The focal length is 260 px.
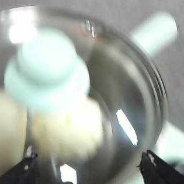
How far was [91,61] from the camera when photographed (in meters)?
0.235

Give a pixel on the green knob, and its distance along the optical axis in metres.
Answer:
[47, 70], 0.137 metres

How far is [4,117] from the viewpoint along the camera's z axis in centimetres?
18.9

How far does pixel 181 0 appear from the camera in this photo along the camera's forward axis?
1.581 feet

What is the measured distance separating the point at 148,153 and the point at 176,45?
1.106 feet

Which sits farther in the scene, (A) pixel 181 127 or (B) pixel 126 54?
(A) pixel 181 127

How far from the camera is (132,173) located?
0.538 feet

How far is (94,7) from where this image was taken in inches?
17.44

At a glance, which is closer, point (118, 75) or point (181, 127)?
point (118, 75)

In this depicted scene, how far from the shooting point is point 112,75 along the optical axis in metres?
0.230

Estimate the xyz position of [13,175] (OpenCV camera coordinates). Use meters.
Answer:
(-0.029, 0.030, 0.097)

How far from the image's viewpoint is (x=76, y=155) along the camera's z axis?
0.198m

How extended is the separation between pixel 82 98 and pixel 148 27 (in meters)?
0.134

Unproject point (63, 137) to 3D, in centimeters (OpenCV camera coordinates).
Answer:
(-2.1, 3.4, 19.5)

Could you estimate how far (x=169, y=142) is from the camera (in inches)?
10.39

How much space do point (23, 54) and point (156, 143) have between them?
102 mm

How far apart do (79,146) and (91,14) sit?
28.9 cm

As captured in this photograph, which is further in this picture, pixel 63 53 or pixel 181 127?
pixel 181 127
